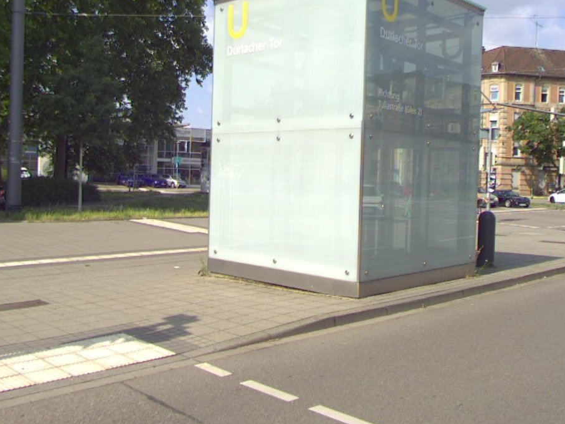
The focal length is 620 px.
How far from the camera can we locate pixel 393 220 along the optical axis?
846 cm

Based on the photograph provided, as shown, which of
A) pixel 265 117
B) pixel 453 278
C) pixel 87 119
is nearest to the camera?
pixel 265 117

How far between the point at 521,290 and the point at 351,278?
328 centimetres

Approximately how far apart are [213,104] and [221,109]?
18 centimetres

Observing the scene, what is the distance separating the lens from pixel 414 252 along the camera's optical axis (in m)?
8.88

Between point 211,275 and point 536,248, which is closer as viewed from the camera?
point 211,275

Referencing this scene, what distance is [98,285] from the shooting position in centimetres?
855

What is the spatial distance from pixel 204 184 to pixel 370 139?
2.77 m

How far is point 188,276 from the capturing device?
952 centimetres

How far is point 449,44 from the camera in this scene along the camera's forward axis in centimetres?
936

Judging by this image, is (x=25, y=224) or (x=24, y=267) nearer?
(x=24, y=267)

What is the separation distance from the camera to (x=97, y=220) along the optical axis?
1709 centimetres

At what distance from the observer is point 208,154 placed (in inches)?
366

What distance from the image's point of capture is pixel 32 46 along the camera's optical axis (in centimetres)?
2493

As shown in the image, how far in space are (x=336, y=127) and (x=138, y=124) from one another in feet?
113

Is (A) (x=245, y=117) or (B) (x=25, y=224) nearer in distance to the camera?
(A) (x=245, y=117)

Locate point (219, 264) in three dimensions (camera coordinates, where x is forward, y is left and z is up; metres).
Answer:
(9.25, 0.95, -0.75)

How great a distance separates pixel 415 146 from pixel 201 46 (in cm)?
346

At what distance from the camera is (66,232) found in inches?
557

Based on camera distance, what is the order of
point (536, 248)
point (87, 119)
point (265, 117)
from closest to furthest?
1. point (265, 117)
2. point (536, 248)
3. point (87, 119)

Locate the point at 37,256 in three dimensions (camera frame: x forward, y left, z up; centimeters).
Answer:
(1093, 444, -78)

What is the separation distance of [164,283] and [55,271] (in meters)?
2.07

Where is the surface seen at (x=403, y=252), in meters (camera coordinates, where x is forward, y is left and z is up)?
(8.67, -1.62, -0.52)
